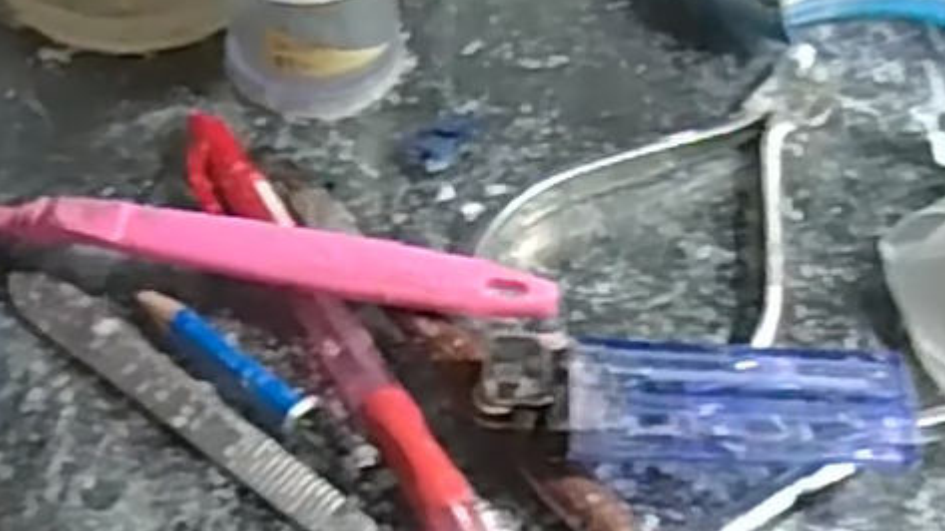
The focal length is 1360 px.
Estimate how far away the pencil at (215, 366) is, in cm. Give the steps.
Edges: (135, 298), (303, 418)
Real size across the view ≈ 4.3 cm
Apparent size = √((303 - 135)² + (418 - 298)²) = 206 px
Distance = focal length × real size / apparent size = 1360 × 4.3 / 206 = 28.4 cm
